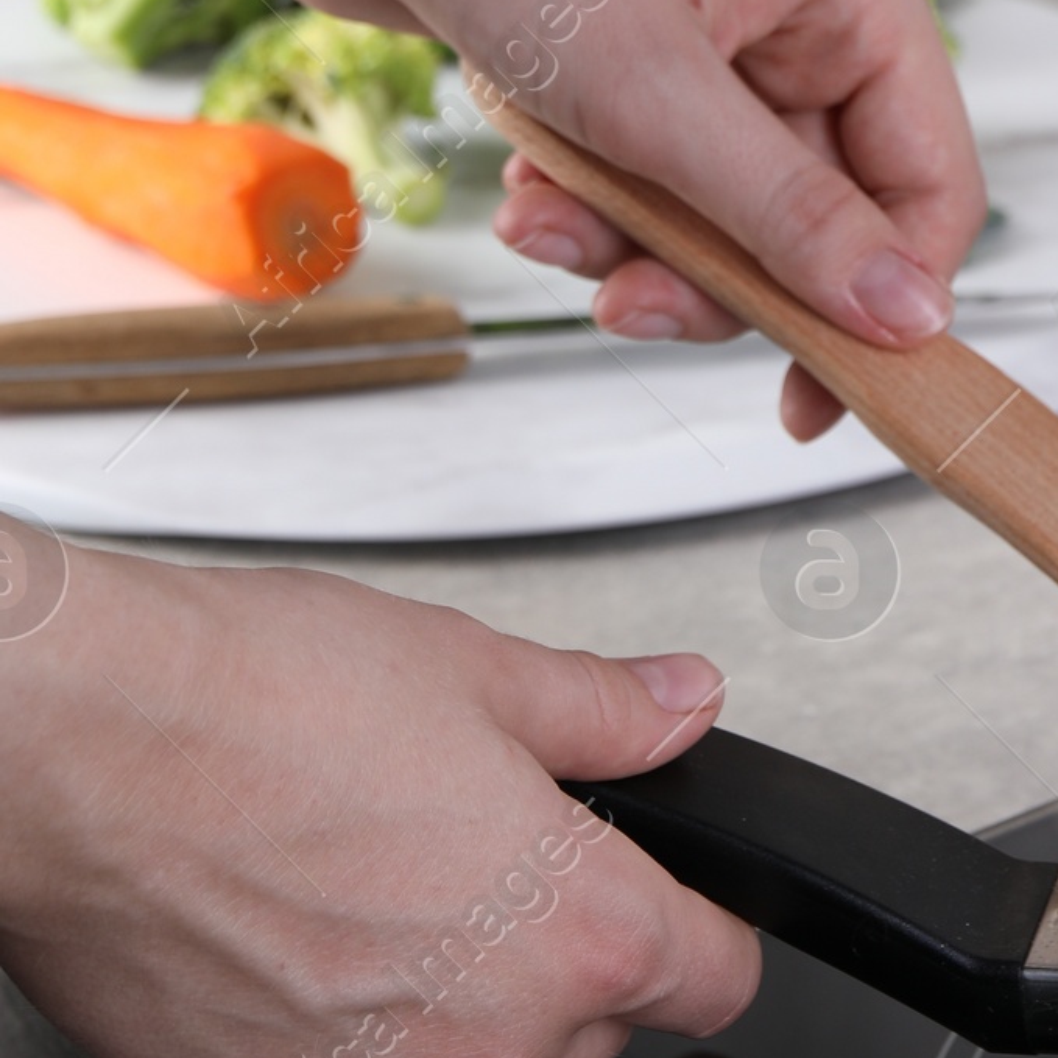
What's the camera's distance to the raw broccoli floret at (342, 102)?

It's 1.4 metres away.

